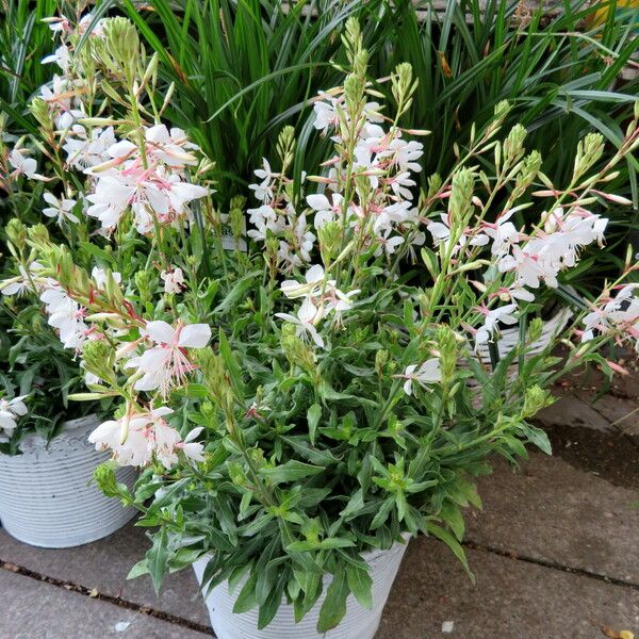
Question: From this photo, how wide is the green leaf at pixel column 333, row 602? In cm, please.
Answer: 1.9

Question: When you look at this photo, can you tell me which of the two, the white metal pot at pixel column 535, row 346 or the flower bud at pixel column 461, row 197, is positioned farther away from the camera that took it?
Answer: white metal pot

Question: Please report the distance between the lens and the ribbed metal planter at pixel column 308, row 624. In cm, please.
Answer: 94.9

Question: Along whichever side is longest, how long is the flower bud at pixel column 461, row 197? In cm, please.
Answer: 4.9

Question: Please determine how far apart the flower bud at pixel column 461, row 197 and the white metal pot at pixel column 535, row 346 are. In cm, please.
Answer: 43.1

